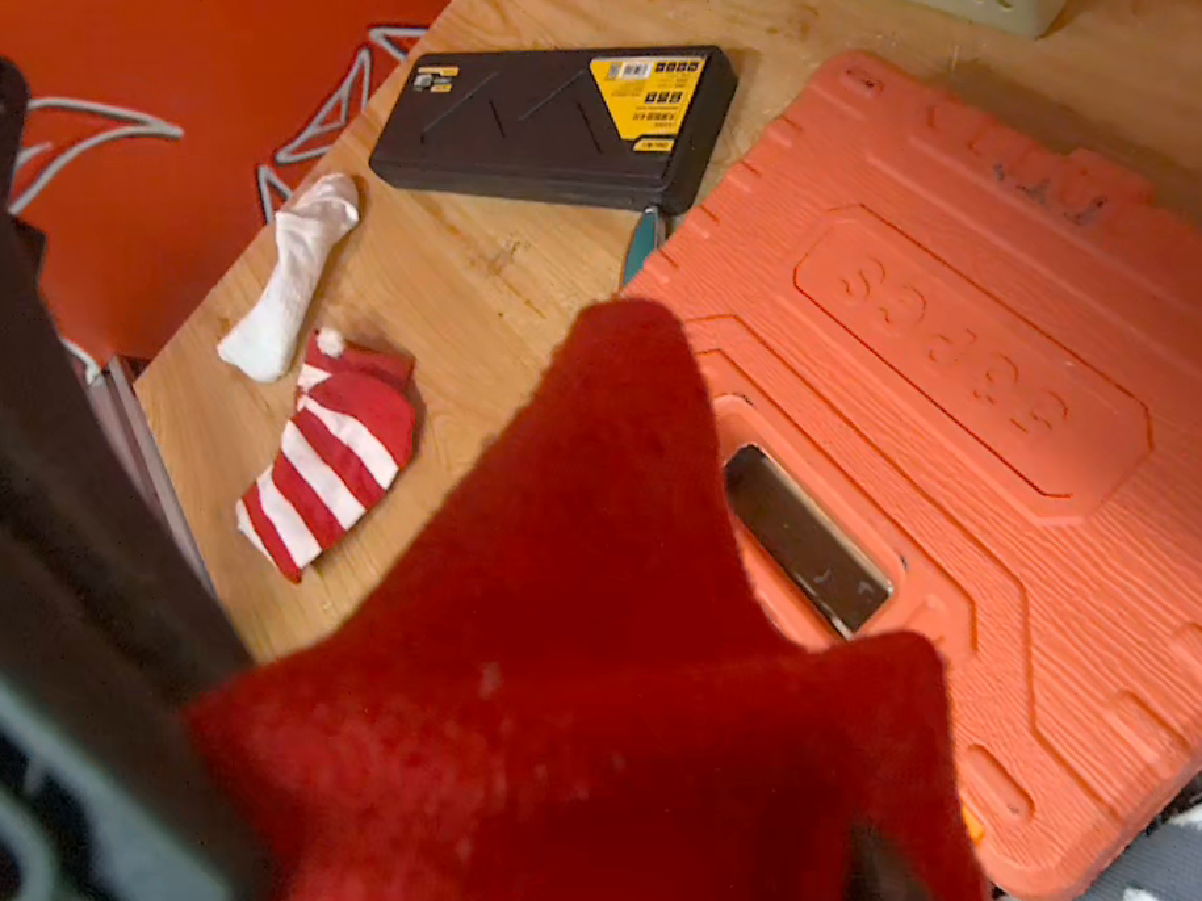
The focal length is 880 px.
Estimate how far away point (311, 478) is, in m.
0.51
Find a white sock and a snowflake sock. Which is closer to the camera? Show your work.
White sock: at (309, 225), depth ≈ 58.5 cm
Snowflake sock: at (352, 427), depth ≈ 50.4 cm
Comparison: 50.4 < 58.5
Answer: snowflake sock
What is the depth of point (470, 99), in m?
0.57
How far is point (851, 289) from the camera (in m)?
0.35
